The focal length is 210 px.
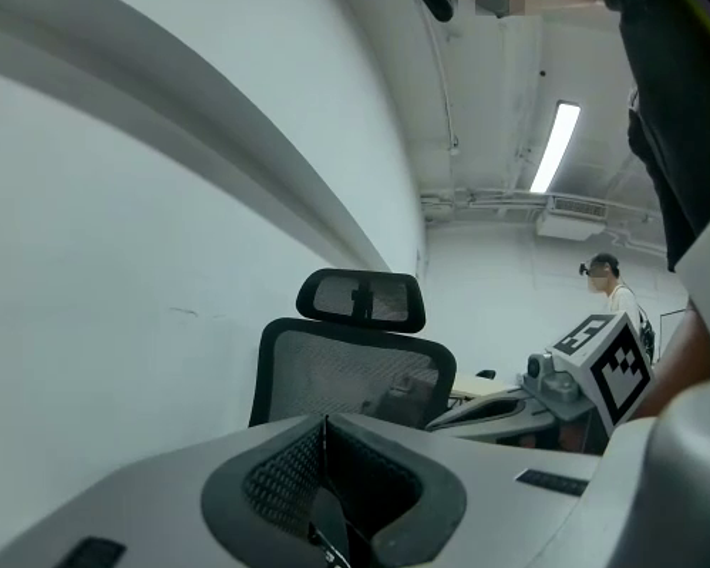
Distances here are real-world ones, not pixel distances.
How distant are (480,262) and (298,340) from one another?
346.1cm

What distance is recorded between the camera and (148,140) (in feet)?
0.957

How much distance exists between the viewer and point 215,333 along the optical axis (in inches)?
18.82

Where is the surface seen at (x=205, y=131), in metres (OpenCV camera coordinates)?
(-0.359, -0.407, 0.416)

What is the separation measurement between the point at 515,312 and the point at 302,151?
352.6cm

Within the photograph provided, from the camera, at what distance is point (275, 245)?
27.21 inches

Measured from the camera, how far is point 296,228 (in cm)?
79.4

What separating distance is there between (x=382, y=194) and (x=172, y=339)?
1.262m

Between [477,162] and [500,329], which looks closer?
[477,162]

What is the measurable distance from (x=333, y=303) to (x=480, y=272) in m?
3.304

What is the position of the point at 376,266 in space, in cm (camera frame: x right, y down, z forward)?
(14.8, -11.8, 149.7)

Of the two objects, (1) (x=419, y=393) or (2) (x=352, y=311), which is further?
(2) (x=352, y=311)

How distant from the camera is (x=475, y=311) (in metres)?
3.104

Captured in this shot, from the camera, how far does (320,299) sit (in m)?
0.609

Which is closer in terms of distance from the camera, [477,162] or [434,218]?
[477,162]

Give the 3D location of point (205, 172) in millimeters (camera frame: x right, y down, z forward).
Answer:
(-360, -293, 436)

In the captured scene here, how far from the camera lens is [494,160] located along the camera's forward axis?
2.288 meters

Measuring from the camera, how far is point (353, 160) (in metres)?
0.883

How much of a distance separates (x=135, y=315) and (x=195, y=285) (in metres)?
0.156

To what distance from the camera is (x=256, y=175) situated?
0.594m

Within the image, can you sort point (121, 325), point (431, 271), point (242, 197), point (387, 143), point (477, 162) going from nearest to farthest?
point (121, 325) → point (242, 197) → point (387, 143) → point (477, 162) → point (431, 271)

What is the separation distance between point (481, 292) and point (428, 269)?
88.9 cm

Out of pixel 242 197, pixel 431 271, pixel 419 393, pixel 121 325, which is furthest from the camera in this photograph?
pixel 431 271
